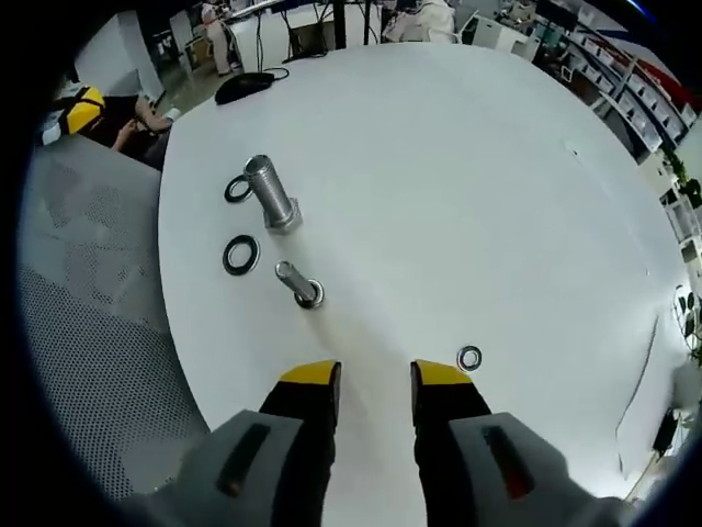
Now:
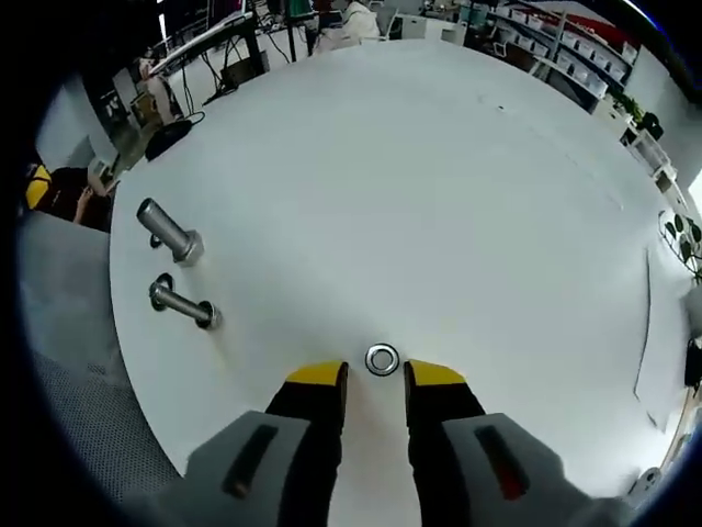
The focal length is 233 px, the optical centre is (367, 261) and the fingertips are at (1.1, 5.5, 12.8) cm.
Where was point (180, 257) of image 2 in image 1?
[276, 224]
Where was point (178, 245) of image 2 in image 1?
[278, 211]
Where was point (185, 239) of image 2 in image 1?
[287, 206]
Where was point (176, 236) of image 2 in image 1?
[279, 202]
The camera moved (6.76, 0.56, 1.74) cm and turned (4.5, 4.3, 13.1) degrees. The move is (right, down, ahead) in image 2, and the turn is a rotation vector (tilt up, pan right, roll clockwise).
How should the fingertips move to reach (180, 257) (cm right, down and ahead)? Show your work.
Match in image 1: (276, 224)
Lens distortion: too large to triangulate
Depth by eye ≈ 14.5 cm
Right of the camera ≈ -15.4 cm
Down from the camera ≈ -0.3 cm
From the fingertips = (right, down, depth) − fingertips = (-15.4, -0.3, 14.5) − (1.1, 5.5, 12.8) = (-16.5, -5.8, 1.7) cm
Between the fingers? no
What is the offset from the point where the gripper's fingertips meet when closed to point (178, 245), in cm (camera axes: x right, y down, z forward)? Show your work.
Match in image 1: (278, 211)
Lens distortion: too large to triangulate
Depth by eye ≈ 13.8 cm
Right of the camera ≈ -15.0 cm
Down from the camera ≈ -1.3 cm
From the fingertips = (right, down, depth) − fingertips = (-15.0, -1.3, 13.8) − (1.1, 5.5, 12.8) = (-16.1, -6.8, 1.0) cm
Between the fingers? no
